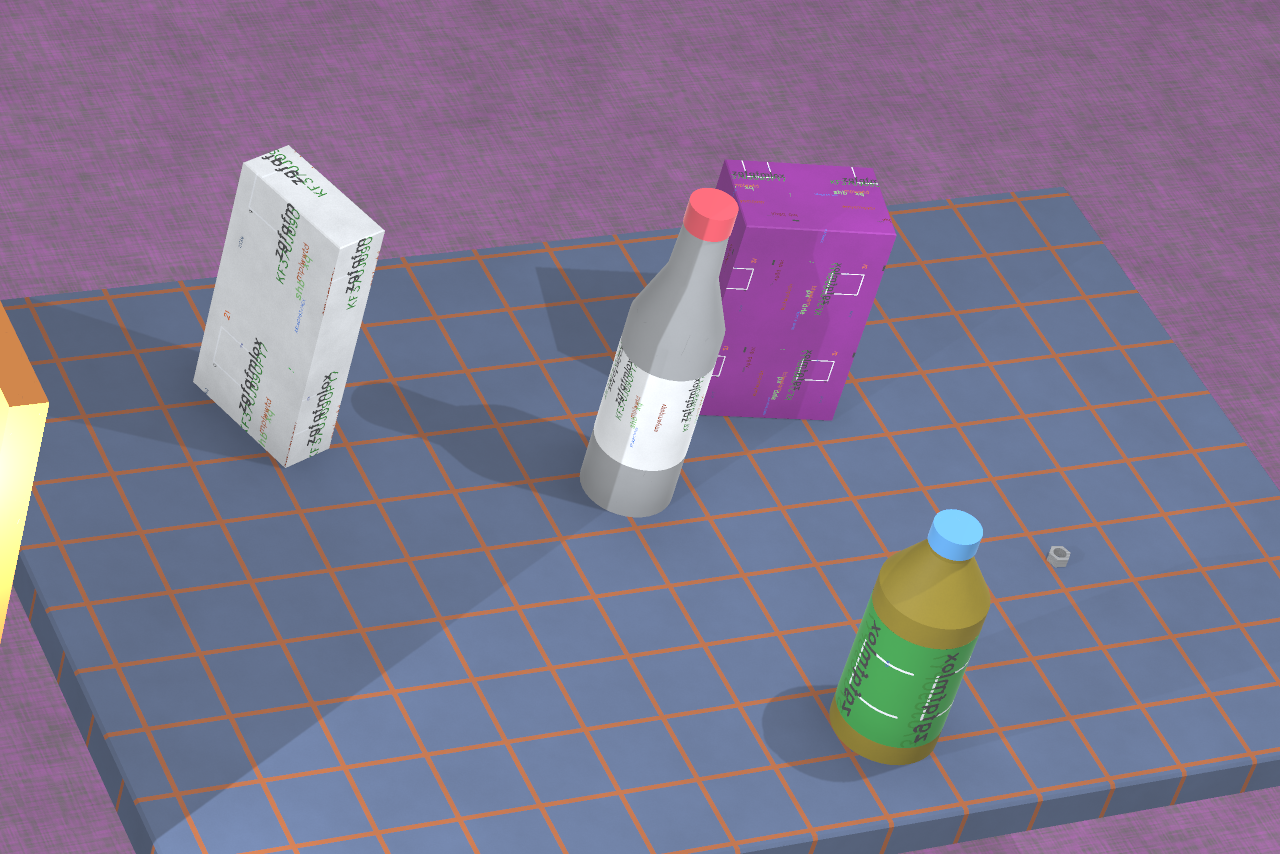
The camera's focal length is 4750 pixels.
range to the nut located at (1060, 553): 3.03 m
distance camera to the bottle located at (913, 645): 2.79 m
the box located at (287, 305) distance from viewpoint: 2.86 m
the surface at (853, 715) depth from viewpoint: 2.84 m
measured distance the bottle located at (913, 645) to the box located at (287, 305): 0.43 m
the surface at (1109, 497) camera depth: 3.08 m
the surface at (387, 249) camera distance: 4.08 m
